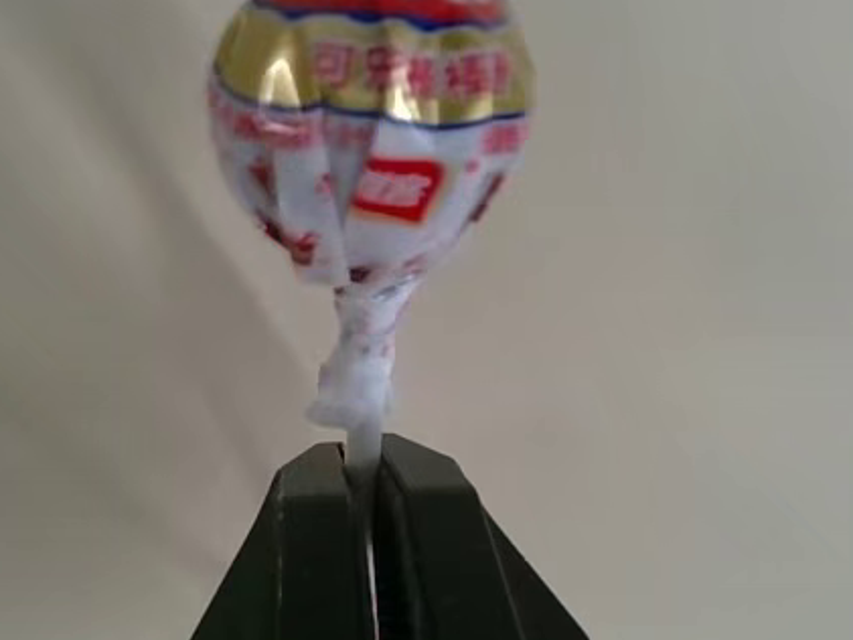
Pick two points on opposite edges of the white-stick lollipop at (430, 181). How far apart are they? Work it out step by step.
Real span ≈ 2.7 cm
Edge pixels: (273, 236), (520, 151)
Apparent span = √((520 - 273)² + (236 - 151)²) = 261 px
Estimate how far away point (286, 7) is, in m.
0.075
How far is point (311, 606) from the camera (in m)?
0.066
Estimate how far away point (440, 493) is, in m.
0.078
